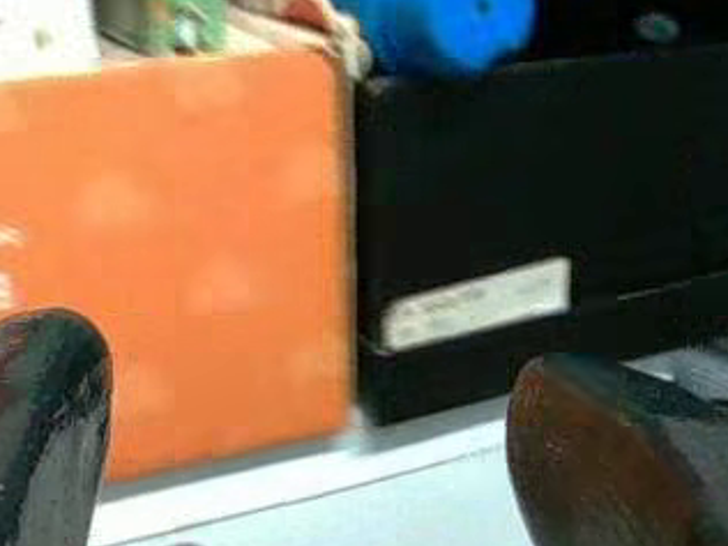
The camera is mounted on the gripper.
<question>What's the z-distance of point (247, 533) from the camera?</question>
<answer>0.351 m</answer>
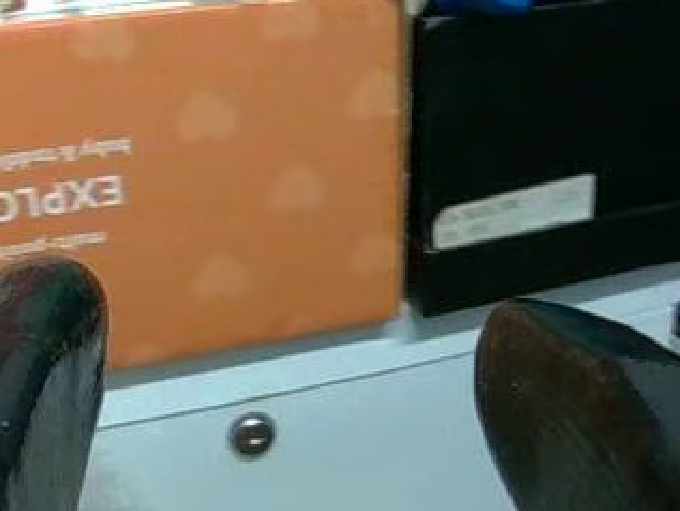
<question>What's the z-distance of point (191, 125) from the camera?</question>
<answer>0.305 m</answer>
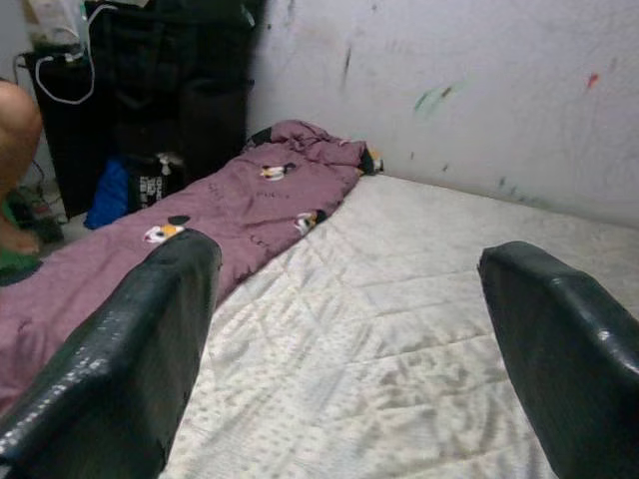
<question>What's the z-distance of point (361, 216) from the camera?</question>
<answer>1.050 m</answer>
